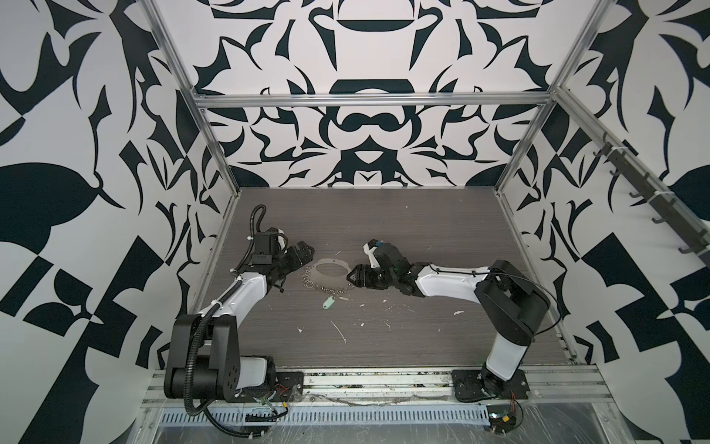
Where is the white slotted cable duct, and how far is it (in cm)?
(350, 415), 71.5 cm
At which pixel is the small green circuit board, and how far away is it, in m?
(503, 417), 0.716 m
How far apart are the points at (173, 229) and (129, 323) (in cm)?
28.8
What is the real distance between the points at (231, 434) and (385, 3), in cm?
117.3
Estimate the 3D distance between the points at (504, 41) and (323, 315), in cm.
99.7
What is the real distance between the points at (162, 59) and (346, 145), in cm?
63.1
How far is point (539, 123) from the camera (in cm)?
101.0
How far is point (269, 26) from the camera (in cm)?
79.2
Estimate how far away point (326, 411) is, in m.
0.72
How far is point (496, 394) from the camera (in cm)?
66.5
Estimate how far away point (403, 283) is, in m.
0.70
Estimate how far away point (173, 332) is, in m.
0.44
